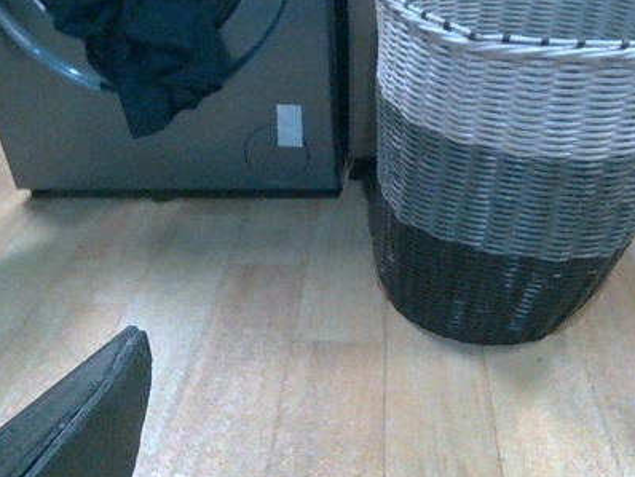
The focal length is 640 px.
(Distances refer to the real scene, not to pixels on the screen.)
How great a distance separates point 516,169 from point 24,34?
0.792 metres

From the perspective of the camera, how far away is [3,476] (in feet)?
0.238

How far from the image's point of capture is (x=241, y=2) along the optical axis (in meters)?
0.915

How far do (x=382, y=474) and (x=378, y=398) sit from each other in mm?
114

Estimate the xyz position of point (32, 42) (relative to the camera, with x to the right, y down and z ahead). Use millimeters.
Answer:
(-454, -314, 1008)

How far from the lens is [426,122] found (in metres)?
0.712

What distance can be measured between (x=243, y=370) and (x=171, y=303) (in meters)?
0.184

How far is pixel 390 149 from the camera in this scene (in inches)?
31.74

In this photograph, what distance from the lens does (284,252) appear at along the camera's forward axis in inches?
40.91

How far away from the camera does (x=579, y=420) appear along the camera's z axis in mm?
742

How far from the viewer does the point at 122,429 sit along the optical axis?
92mm

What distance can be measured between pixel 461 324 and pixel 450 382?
87mm

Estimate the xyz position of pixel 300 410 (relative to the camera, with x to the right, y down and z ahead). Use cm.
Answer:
(-1.9, 20.6, 77.8)

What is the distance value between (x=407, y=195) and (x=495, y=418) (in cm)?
28.8

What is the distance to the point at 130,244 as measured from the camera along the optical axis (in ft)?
3.537

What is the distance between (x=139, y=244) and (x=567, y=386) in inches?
27.33

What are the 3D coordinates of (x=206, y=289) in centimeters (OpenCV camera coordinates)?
(-16.7, 7.6, 98.0)

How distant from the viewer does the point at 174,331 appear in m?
0.912
